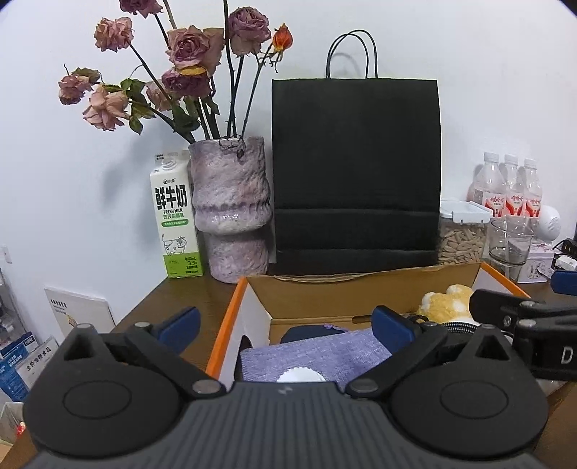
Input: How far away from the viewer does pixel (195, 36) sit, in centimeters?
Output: Its depth is about 24.1 cm.
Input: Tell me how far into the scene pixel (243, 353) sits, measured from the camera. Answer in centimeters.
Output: Around 23.6 cm.
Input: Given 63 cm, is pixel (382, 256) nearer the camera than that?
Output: Yes.
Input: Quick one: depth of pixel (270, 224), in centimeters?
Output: Around 47.5 cm.
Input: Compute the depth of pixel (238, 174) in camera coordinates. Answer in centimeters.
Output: About 39.6 cm.
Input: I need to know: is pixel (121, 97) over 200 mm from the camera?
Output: Yes.
